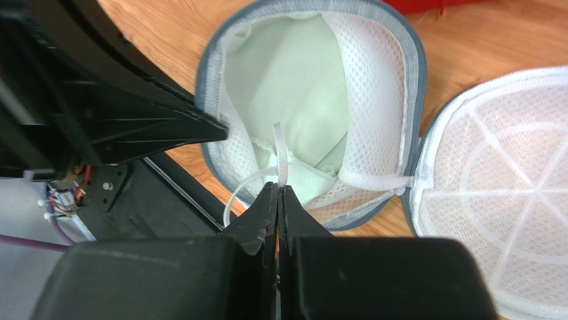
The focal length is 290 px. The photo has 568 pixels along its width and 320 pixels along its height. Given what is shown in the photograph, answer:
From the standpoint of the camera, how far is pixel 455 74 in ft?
0.720

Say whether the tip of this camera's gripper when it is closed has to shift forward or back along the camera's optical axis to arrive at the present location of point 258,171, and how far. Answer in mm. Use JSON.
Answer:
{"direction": "forward", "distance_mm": 50}

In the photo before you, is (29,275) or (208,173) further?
(29,275)

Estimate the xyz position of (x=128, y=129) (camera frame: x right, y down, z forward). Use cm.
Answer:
(-8.8, -1.7, 16.5)

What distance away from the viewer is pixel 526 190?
196 mm

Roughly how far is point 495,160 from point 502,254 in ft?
0.217

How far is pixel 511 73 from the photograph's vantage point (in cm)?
20.6

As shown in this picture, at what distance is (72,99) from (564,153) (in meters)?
0.297

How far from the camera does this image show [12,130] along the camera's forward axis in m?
0.128

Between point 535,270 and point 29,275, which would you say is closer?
point 535,270

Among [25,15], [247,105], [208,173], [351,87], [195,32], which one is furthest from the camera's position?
[195,32]

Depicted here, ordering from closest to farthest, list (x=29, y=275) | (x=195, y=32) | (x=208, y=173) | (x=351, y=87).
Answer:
(x=351, y=87)
(x=208, y=173)
(x=195, y=32)
(x=29, y=275)

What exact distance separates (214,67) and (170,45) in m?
0.204

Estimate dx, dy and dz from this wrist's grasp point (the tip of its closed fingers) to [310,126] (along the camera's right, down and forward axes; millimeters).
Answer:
(22, -41, 58)

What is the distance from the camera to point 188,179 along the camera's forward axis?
31.5 cm

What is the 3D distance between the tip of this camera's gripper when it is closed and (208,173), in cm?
17.3

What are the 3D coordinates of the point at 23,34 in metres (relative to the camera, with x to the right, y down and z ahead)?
(-0.096, -0.046, 0.106)

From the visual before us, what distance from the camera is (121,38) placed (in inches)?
5.92

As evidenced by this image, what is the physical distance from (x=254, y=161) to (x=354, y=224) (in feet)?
0.288

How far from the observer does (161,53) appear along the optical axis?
35.0cm

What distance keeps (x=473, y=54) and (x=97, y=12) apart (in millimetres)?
249

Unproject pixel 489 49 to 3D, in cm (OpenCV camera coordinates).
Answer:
(15.7, -8.2, 21.2)

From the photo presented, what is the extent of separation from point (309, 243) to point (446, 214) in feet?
0.717

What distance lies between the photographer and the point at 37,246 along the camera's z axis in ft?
0.862

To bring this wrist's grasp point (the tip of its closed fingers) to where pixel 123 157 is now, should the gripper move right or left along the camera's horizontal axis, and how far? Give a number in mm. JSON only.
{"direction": "left", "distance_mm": 98}

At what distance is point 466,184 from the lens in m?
0.210

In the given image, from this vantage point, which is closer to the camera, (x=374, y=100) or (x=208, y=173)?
(x=374, y=100)
